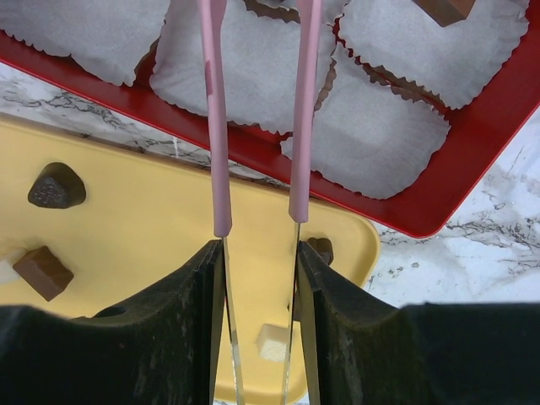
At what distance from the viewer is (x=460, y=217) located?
23.9 cm

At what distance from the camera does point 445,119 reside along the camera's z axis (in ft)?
0.62

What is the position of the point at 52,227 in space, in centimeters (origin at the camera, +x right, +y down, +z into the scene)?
(-15.7, 1.6, 23.3)

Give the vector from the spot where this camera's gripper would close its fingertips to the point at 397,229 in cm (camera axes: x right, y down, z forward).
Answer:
(6.9, -0.7, 1.8)

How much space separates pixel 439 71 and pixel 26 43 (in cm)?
21.9

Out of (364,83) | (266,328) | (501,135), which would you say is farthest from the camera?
(266,328)

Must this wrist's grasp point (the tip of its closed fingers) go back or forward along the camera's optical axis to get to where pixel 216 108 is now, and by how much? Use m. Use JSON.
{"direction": "back", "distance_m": 0.028}

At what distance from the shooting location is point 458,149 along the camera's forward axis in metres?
0.18

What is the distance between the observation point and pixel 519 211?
0.24 metres

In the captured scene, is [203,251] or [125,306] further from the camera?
[203,251]

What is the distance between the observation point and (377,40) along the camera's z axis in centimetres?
18.1

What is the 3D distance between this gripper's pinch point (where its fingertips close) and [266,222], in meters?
0.09

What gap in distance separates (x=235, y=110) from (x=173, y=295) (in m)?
0.14

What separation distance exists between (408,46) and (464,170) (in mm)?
76

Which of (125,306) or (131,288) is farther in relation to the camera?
(131,288)

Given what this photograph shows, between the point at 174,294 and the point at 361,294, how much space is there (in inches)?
1.89

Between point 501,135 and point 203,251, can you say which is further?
point 501,135

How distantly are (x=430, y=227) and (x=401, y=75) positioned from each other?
88 mm

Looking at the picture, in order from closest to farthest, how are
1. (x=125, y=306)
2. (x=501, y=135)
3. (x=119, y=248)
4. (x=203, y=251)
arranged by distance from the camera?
(x=125, y=306), (x=203, y=251), (x=501, y=135), (x=119, y=248)

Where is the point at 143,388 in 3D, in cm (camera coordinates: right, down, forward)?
(-2.4, 3.4, 6.0)

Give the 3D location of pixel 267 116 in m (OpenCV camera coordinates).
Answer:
(-0.003, -0.052, 0.196)

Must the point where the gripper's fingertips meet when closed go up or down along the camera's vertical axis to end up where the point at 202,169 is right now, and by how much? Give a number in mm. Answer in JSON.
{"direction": "up", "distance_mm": 43}

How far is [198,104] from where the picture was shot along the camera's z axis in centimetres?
19.3

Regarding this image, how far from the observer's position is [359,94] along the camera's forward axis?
195mm

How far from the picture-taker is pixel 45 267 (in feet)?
0.76

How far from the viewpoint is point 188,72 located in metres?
0.19

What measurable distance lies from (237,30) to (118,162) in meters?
0.11
